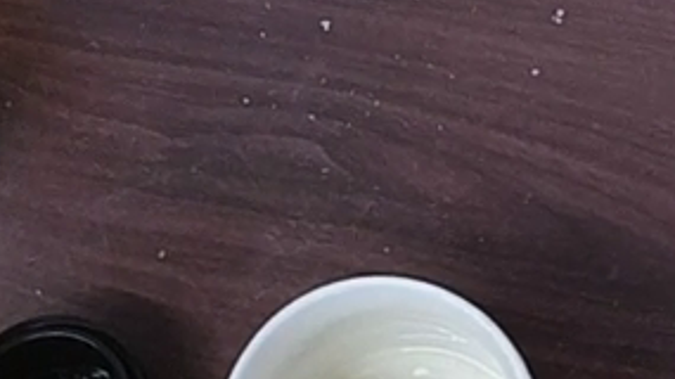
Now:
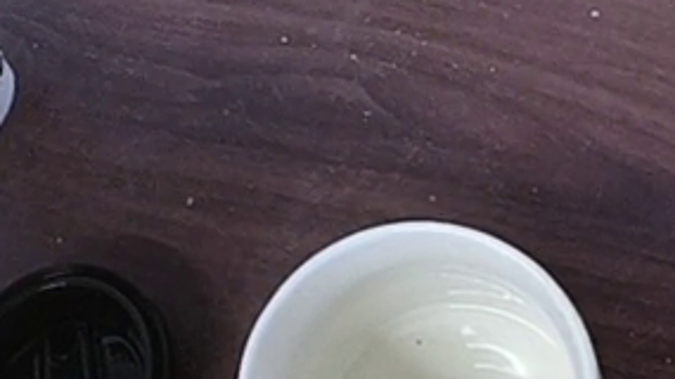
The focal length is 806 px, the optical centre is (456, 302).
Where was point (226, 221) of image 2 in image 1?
[196, 273]
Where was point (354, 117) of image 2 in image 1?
[312, 174]
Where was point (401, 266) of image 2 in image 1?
[361, 316]
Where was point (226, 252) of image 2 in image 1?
[197, 302]
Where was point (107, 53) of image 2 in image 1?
[79, 112]
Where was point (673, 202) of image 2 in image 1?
[609, 247]
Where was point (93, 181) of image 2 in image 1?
[69, 235]
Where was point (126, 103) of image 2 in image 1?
[98, 161]
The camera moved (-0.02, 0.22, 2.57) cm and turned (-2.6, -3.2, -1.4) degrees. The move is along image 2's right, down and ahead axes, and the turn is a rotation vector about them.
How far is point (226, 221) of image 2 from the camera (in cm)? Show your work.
Match in image 1: (196, 273)
Lens distortion: too large to triangulate
Depth by eye: about 31.3 cm
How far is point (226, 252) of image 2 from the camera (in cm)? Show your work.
Match in image 1: (197, 302)
Lens distortion: too large to triangulate
Depth by eye: about 30.9 cm
